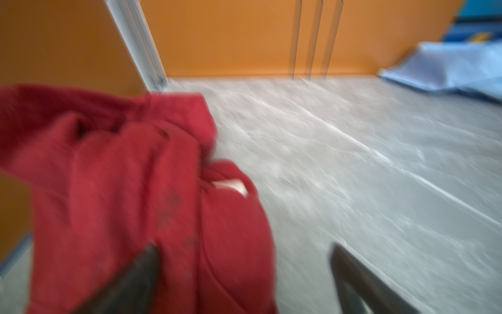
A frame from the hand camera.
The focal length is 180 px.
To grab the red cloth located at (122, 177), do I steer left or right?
Hmm, left.
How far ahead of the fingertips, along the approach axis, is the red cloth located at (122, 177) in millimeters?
29 mm ahead.
